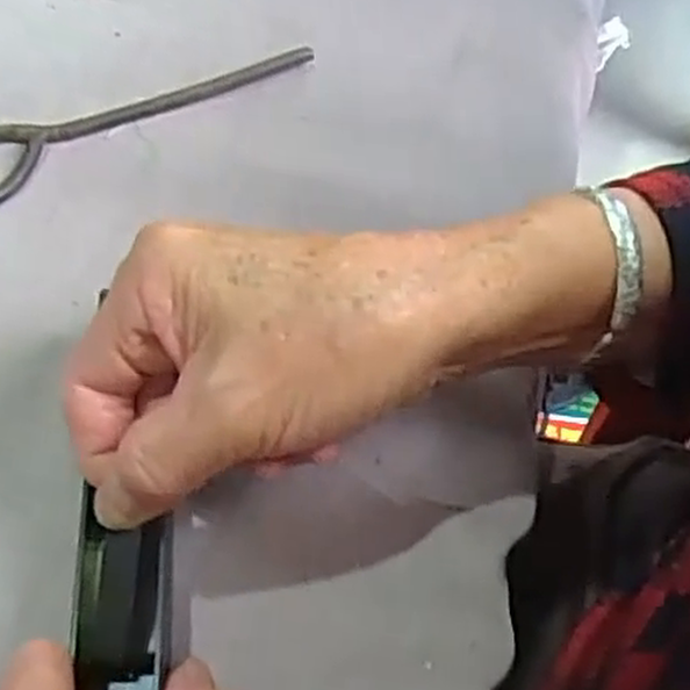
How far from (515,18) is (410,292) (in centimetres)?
26.3

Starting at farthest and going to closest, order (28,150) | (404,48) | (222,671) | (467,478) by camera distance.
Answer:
(404,48) > (28,150) > (467,478) > (222,671)

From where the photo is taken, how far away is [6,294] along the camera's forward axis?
0.347 meters

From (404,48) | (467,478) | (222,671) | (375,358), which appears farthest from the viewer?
(404,48)

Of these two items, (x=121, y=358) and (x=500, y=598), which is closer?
(x=121, y=358)

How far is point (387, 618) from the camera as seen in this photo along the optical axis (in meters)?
0.279

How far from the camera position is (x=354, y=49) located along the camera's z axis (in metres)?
0.435

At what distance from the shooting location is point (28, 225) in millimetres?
365

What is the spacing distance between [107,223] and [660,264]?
21.1 centimetres

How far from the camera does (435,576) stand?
286 mm

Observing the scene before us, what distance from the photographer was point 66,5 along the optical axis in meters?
0.443

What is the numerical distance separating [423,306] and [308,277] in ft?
0.098

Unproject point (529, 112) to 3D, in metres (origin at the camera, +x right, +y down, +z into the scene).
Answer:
(0.086, -0.109, 0.436)

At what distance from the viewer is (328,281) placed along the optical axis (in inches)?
9.17

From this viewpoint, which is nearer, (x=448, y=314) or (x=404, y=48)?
(x=448, y=314)

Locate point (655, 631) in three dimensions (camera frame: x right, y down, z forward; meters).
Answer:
(0.106, 0.098, 0.318)

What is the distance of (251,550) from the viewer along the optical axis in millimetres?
294

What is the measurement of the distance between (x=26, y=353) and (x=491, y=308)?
7.02 inches

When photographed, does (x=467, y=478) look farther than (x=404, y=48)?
No

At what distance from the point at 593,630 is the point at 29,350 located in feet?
0.760

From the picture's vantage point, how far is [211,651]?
27.5cm

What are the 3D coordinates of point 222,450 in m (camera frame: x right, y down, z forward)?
(-0.031, 0.026, 0.234)

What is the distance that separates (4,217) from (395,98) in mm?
180
